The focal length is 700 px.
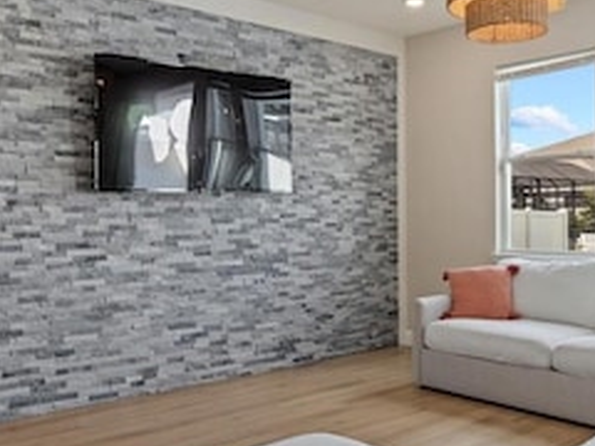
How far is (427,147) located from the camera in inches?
233

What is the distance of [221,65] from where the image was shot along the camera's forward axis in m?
4.93

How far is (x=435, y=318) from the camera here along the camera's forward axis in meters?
4.52

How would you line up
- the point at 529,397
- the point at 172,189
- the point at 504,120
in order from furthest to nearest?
the point at 504,120
the point at 172,189
the point at 529,397

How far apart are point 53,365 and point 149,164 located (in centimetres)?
131

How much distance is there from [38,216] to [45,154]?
1.17ft

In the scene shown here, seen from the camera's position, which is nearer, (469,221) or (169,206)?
(169,206)

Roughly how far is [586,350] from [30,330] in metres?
3.05

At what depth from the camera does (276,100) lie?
16.7ft

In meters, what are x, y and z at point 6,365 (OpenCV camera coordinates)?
(-1.57, 0.79, 4.02)

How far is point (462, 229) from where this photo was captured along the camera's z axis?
18.5 ft

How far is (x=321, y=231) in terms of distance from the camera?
545 cm

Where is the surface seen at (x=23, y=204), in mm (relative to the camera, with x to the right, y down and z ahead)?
(-1498, -94, 4110)

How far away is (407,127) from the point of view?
607 centimetres

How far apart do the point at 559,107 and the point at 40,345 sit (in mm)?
3821

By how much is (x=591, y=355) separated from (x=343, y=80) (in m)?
3.03

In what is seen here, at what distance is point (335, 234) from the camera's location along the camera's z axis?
5545mm

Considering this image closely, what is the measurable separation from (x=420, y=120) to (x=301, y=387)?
2616mm

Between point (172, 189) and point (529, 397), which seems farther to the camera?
point (172, 189)

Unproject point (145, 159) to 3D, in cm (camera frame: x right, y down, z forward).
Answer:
(-91, -38, 445)

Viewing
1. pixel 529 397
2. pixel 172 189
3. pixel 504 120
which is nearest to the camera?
pixel 529 397

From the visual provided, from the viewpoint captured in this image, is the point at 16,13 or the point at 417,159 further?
the point at 417,159

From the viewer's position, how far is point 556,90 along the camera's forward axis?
200 inches
